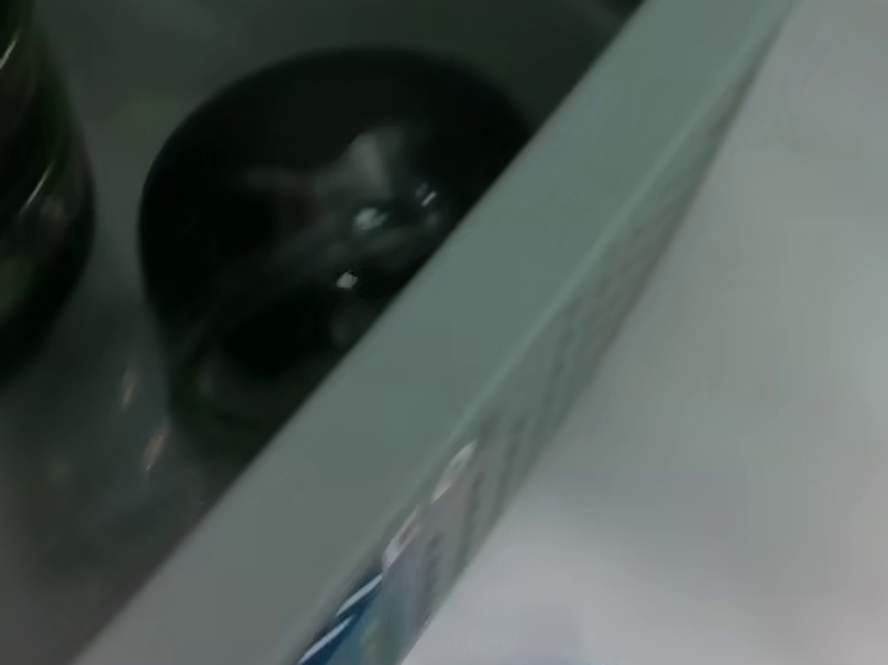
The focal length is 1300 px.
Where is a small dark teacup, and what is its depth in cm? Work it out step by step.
Position in the image: (327, 219)
Endpoints: (166, 352), (423, 55)
Span in pixels = √((423 − 166)² + (352 − 55)²) = 393 px
True span ≈ 6.5 cm
Depth = focal length × true span / span in pixels = 1300 × 6.5 / 393 = 21.5 cm
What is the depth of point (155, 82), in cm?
29.6
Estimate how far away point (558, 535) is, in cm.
25.1
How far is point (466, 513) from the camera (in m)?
0.192
